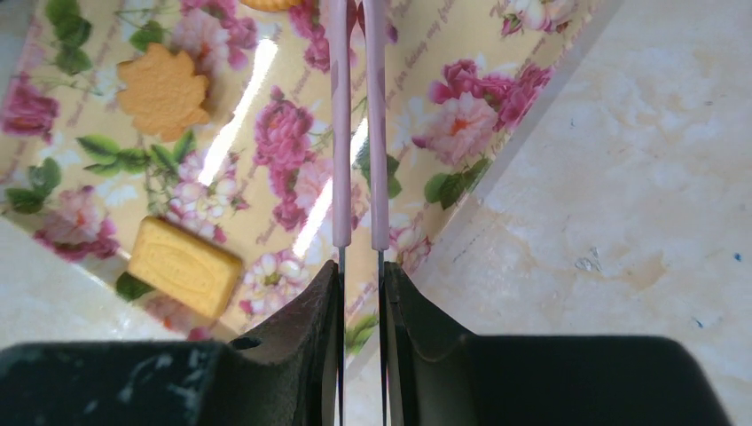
**Question:** If you slide a sheet of paper down over the printed photo from its top edge, which of the yellow snack at (178, 262) or the orange leaf-shaped snack at (163, 97) gets hidden first?
**Answer:** the orange leaf-shaped snack

**Question:** If a loop walks image rows from top to bottom, which of the yellow snack at (178, 262) or the orange leaf-shaped snack at (163, 97) does it hit first?
**Answer:** the orange leaf-shaped snack

